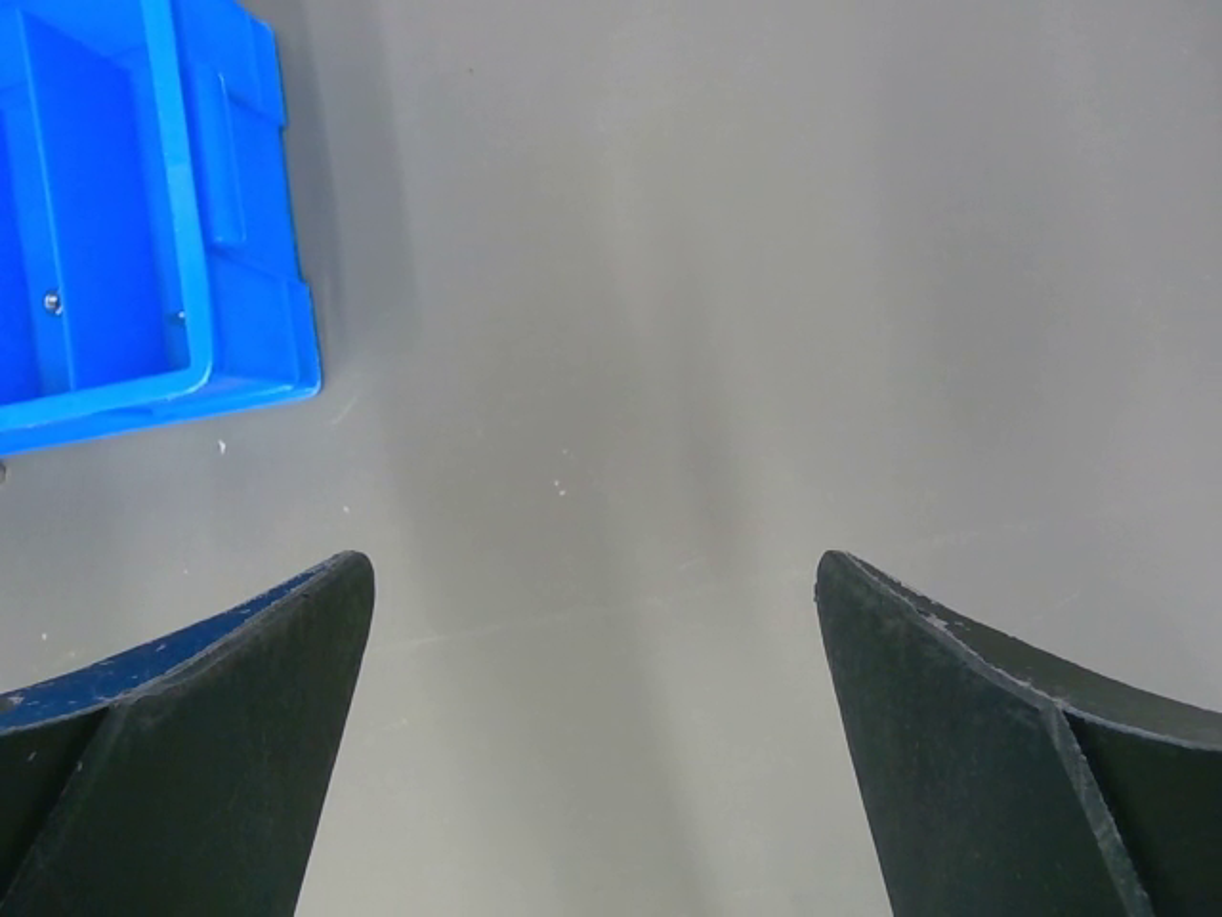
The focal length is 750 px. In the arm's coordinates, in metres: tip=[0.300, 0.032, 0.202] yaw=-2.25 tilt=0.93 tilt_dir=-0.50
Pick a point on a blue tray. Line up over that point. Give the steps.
Blue tray: pixel (155, 297)
Going straight down, the gripper lands at: (694, 526)
Error right in the image ~ -0.274 m
Error up in the image ~ 0.112 m
Image right, in the arm's axes = (cos(yaw), sin(yaw)) = (cos(-2.25), sin(-2.25)) = (-0.628, -0.778)
Image up, in the arm's axes = (-sin(yaw), cos(yaw)) = (0.778, -0.628)
Move = error right * image right + error up * image up = -0.274 * (-0.628, -0.778) + 0.112 * (0.778, -0.628) = (0.259, 0.143) m
Target = tip + move = (0.300, 0.032) + (0.259, 0.143) = (0.559, 0.175) m
Length of the move = sqrt(0.259**2 + 0.143**2) = 0.296 m
Lined up to begin with (within 0.02 m)? 0.296 >= 0.02, so no
